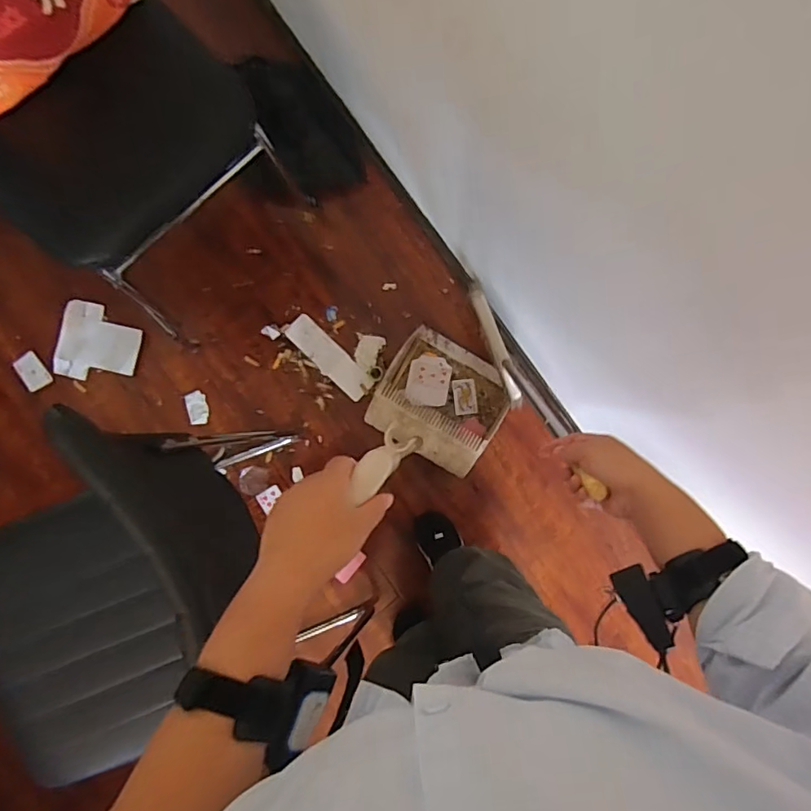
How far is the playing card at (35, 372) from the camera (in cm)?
117.7
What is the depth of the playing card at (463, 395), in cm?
127.8
